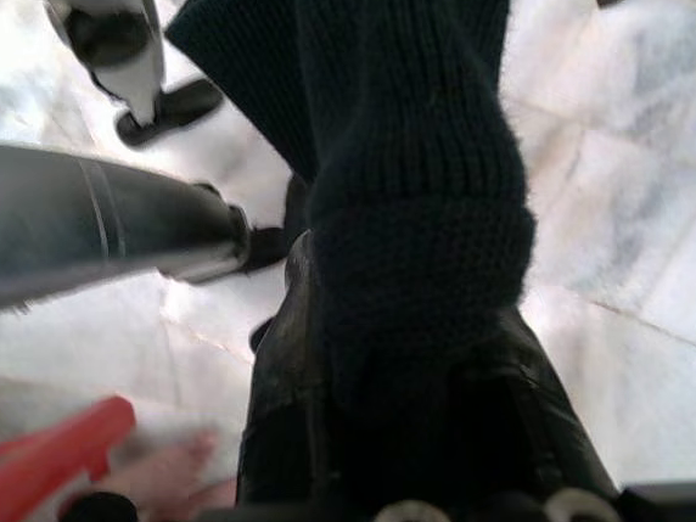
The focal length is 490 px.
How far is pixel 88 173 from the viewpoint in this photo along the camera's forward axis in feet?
0.938

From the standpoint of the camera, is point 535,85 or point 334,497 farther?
point 535,85

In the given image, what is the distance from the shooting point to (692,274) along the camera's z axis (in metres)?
0.786

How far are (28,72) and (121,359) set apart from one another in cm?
49.9

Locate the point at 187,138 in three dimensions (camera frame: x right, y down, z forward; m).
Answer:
(-0.259, -0.200, 0.789)

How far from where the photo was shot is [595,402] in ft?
2.562

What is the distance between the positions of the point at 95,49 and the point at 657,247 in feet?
2.721

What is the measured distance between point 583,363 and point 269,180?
0.583 metres

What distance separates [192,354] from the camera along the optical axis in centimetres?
77.8

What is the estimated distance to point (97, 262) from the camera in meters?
0.291

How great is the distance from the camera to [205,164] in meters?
0.787

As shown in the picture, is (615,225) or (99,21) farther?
(615,225)

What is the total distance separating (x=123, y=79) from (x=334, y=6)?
54.1 centimetres

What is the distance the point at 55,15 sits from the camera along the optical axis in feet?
1.426

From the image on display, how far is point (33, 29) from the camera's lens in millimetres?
802

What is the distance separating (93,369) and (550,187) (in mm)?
799

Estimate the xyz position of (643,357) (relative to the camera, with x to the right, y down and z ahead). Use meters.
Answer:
(0.473, 0.154, 0.782)

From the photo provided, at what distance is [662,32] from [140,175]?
877 millimetres

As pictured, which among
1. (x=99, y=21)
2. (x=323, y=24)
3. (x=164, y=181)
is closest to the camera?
(x=323, y=24)

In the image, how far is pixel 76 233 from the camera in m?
0.270

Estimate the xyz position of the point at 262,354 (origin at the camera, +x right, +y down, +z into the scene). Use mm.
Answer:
(-15, 16, 85)

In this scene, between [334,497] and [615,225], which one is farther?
[615,225]

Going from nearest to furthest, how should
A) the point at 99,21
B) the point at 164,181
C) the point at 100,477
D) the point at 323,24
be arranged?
the point at 323,24 → the point at 164,181 → the point at 99,21 → the point at 100,477
